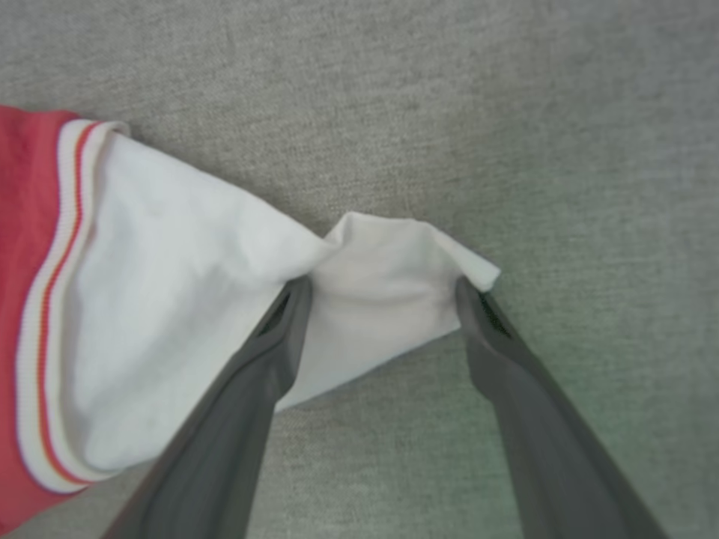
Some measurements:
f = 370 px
The camera is separated from the spot at pixel (181, 361) by 10.7 cm.
The distance between the lens and the spot at pixel (201, 350) is 10.7 cm.
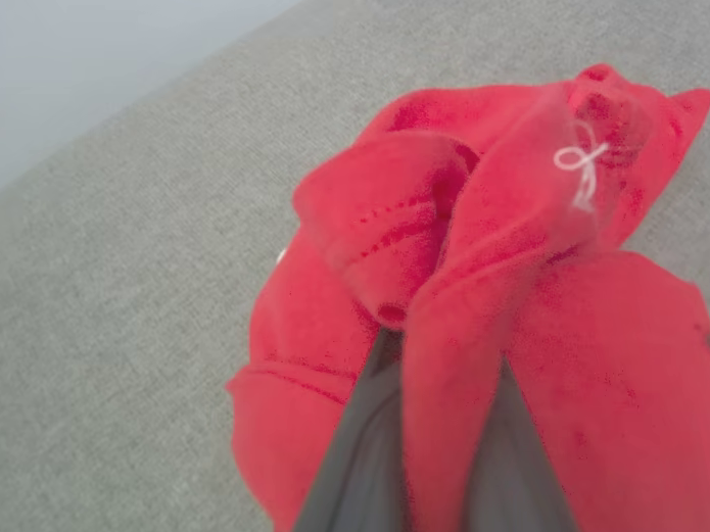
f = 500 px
The camera is separated from the spot at pixel (552, 54) by 28.7 cm.
The distance between the lens and the spot at pixel (233, 139) is 31.4 cm.
